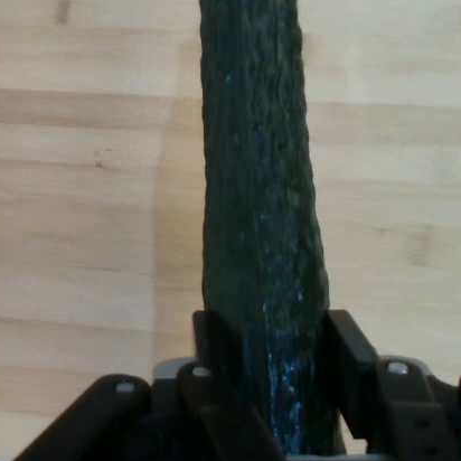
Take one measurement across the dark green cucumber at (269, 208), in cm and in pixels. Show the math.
Actual span ≈ 3.0 cm
Opposite edges: (205, 214), (313, 204)
Span in the image = √((313 − 205)² + (214 − 204)²) = 108 px
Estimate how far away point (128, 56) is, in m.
0.412
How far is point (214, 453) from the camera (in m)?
0.106
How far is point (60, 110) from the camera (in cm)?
40.3
